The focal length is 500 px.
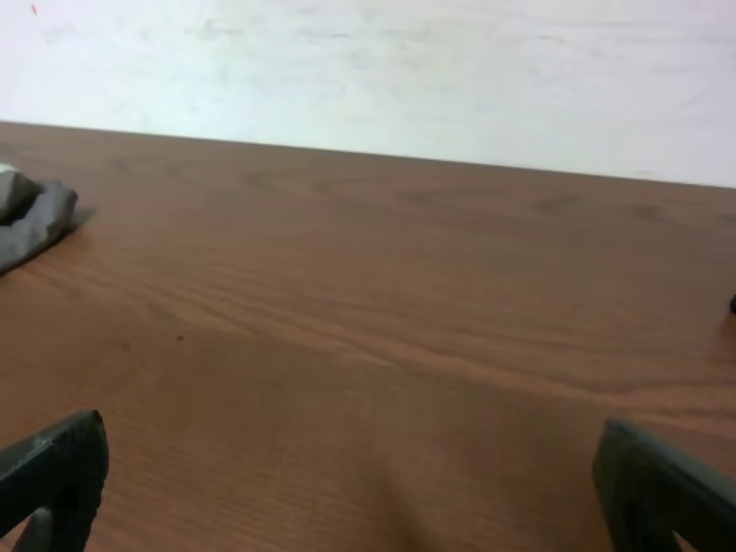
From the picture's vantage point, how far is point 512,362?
33.3 cm

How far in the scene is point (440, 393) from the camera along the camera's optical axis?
0.312 m

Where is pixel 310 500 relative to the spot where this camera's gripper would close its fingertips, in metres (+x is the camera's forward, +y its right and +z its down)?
(0.162, -0.026, 0.082)

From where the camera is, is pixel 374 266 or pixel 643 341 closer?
pixel 643 341

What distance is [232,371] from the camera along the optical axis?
0.329 metres

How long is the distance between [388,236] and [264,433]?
0.230m

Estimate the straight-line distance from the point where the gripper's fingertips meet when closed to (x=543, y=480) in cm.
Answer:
20.8

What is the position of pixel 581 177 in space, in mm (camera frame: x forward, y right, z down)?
(559, 237, -110)

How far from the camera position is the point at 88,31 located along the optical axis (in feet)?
2.155

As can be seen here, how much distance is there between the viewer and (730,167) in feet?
1.702

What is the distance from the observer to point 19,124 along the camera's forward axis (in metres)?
0.768

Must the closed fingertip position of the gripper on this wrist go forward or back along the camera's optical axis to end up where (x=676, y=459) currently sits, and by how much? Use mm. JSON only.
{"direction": "back", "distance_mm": 17}

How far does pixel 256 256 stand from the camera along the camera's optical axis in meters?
0.441

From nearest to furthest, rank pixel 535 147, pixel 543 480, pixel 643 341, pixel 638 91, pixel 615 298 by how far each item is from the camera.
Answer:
pixel 543 480
pixel 643 341
pixel 615 298
pixel 638 91
pixel 535 147

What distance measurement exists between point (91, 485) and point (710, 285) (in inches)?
17.45

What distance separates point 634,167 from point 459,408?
39.2 centimetres

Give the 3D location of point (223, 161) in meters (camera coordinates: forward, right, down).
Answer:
(0.617, -0.182, -0.143)

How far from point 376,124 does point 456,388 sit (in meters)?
0.391

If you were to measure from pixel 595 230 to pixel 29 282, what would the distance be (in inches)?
19.92

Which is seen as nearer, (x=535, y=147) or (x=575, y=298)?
(x=575, y=298)

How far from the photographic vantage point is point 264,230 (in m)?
0.479

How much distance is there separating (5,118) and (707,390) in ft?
3.276

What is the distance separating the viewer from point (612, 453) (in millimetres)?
93

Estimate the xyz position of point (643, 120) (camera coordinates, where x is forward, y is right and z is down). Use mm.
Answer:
(518, 283, -160)

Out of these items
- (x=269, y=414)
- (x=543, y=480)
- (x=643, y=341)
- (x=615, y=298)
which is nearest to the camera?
(x=543, y=480)

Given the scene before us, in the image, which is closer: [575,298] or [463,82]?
[575,298]

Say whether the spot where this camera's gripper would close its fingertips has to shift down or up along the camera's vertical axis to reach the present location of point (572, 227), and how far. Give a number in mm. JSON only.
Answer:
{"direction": "up", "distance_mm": 79}
